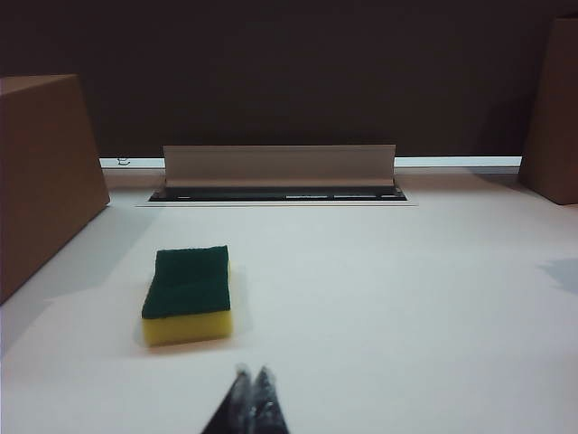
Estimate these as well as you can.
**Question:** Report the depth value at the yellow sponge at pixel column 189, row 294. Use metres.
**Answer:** About 0.347 m.

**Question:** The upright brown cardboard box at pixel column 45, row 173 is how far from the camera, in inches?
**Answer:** The camera is 17.3 in from the upright brown cardboard box at pixel column 45, row 173.

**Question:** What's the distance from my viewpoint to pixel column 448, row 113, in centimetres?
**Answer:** I'd say 66.2 cm.

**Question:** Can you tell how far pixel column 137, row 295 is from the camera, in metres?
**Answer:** The camera is 0.394 m from pixel column 137, row 295.

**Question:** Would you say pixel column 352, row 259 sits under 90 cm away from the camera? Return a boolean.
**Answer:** True

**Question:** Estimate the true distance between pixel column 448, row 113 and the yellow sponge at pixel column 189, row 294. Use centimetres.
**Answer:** About 51.5 cm apart.

